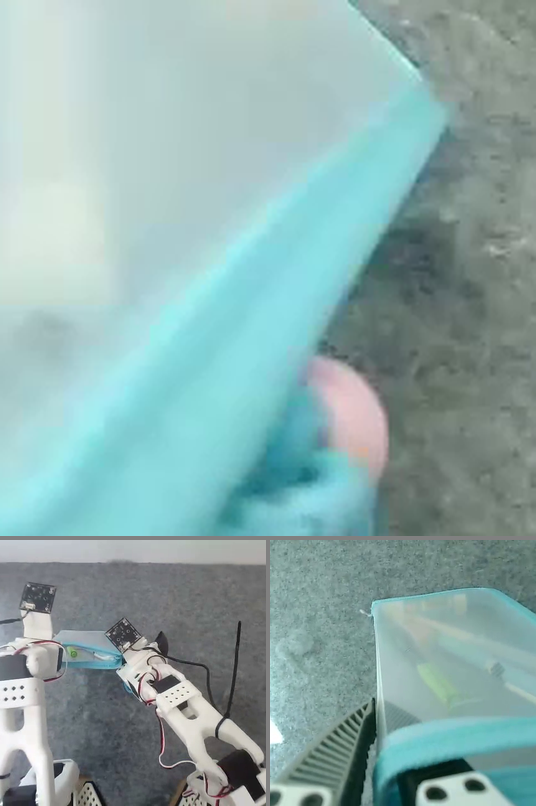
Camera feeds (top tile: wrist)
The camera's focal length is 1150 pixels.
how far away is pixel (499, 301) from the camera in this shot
8.5 inches
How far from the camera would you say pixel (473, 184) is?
8.8 inches
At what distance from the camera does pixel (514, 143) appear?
9.0 inches
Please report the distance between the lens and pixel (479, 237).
8.6 inches
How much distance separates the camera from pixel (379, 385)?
8.1 inches
